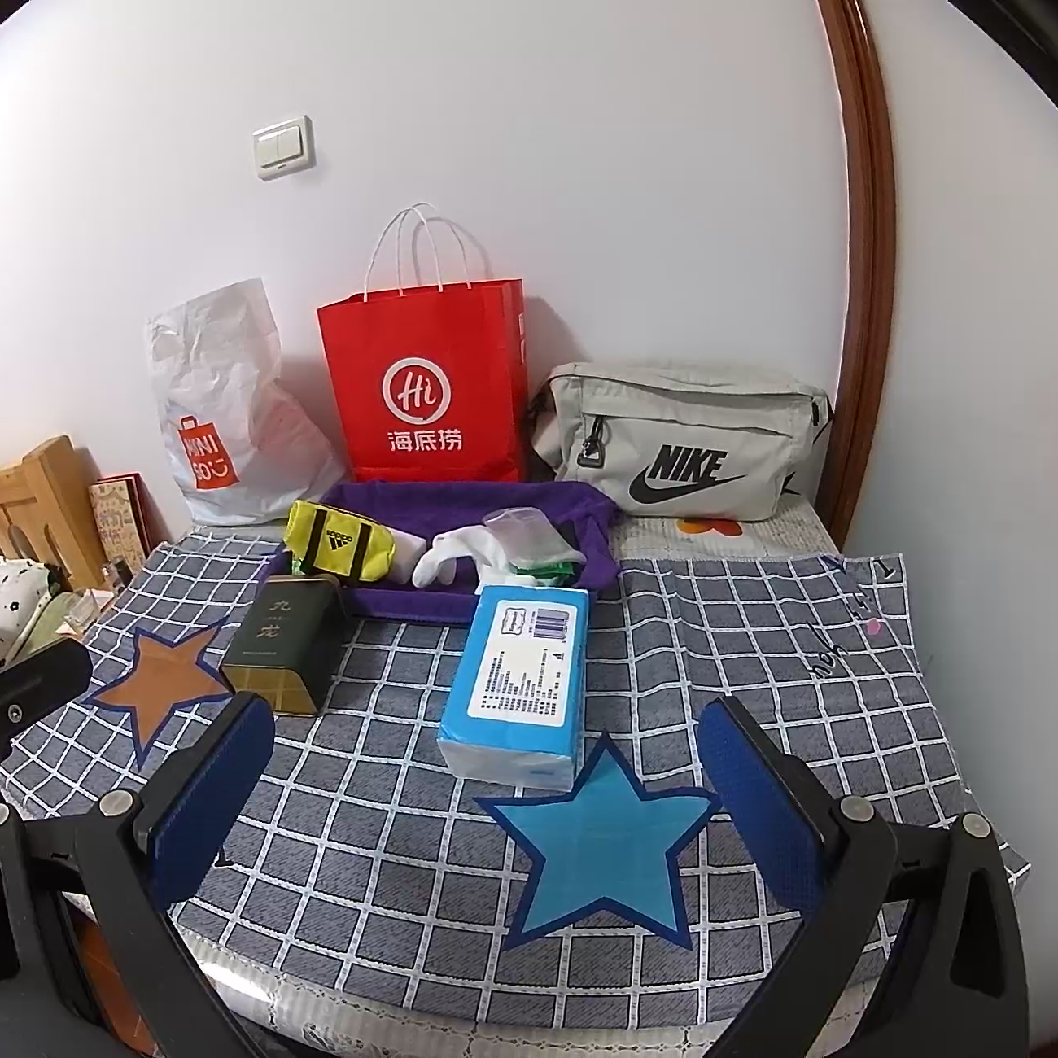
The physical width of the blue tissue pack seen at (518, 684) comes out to 0.093 metres.
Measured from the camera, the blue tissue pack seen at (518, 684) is 0.337 metres away.
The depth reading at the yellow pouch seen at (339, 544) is 0.472 metres.
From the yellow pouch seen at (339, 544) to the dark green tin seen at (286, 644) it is 0.127 metres.
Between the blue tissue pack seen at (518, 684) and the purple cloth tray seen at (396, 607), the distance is 0.170 metres.
